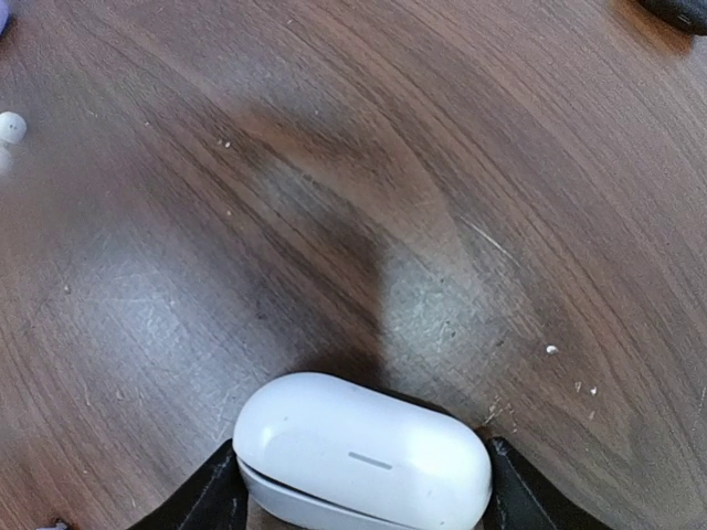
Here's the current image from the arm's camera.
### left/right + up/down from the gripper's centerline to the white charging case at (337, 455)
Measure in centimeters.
Left 0.6 cm / up 1.8 cm.

